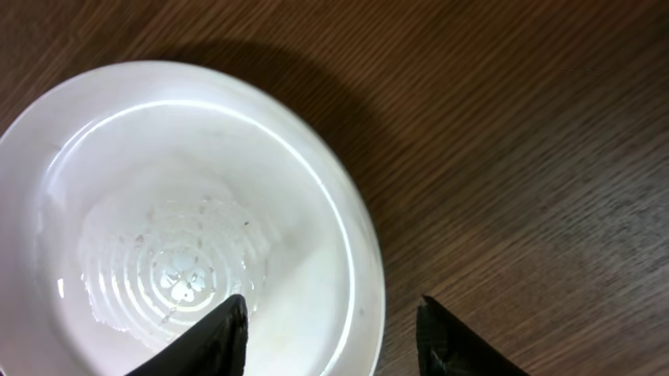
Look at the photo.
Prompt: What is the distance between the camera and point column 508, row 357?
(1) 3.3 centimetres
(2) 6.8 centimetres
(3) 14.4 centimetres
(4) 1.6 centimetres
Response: 3

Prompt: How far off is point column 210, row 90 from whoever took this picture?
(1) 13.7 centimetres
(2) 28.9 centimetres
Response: 1

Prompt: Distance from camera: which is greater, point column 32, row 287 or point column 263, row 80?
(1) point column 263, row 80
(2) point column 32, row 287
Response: 2

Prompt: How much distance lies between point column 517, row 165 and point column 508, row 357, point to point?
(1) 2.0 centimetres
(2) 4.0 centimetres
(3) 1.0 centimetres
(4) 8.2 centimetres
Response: 4

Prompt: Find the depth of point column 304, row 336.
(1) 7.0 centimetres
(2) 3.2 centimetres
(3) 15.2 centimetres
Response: 3

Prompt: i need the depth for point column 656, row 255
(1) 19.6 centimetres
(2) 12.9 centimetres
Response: 2

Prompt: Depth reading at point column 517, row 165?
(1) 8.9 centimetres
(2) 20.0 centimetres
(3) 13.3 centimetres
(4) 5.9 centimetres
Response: 3

